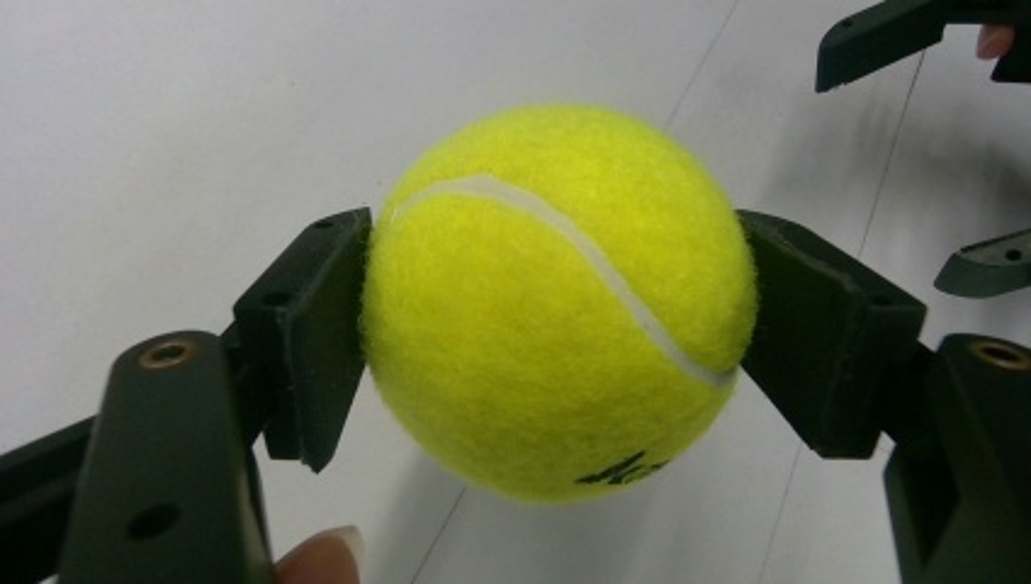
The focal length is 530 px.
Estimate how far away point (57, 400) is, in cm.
15.1
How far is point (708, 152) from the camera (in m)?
0.22
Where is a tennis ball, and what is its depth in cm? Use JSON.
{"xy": [560, 293], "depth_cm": 7.6}
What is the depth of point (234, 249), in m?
0.18
